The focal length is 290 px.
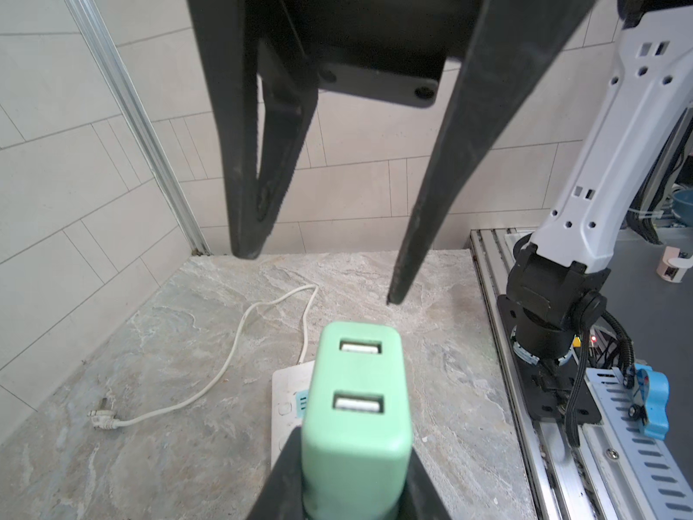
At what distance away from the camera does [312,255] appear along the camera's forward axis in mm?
675

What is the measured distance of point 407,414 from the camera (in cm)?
6.8

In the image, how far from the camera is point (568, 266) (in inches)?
11.40

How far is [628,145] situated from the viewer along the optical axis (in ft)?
0.81

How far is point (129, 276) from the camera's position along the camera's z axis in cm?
62.8

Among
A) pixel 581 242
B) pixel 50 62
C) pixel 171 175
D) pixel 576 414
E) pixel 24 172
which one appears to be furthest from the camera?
pixel 171 175

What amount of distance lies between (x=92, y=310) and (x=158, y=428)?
1.026 ft

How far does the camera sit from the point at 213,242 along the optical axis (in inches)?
31.91

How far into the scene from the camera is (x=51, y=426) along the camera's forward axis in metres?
0.42

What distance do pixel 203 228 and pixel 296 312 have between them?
0.43m

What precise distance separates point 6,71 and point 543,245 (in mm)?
789

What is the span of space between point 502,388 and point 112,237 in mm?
745

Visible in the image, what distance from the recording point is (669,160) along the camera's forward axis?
1.607ft

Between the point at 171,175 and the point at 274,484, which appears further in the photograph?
the point at 171,175

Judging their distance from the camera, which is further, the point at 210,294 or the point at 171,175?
the point at 171,175

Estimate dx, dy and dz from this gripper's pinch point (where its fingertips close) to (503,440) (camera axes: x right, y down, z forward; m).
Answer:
(0.177, 0.136, 0.226)

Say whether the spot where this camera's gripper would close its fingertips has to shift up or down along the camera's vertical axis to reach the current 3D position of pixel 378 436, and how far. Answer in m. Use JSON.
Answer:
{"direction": "up", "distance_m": 0.018}

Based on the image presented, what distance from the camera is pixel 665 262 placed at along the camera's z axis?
0.45 meters

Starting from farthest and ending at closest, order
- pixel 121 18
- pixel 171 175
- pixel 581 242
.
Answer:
pixel 171 175 → pixel 121 18 → pixel 581 242

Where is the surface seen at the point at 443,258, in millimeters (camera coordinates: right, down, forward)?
(199, 0, 597)

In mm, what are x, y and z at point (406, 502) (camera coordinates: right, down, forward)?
(14, 52, 64)

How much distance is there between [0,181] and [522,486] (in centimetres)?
79.1

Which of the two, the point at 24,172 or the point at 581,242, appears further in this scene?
the point at 24,172

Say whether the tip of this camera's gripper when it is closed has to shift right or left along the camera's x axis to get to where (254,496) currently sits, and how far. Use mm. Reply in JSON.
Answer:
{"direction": "left", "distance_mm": 102}

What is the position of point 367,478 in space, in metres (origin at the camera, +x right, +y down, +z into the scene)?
(0.005, 0.046, 0.064)

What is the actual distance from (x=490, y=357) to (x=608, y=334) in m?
0.17

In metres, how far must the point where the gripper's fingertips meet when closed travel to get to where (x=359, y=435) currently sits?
0.04
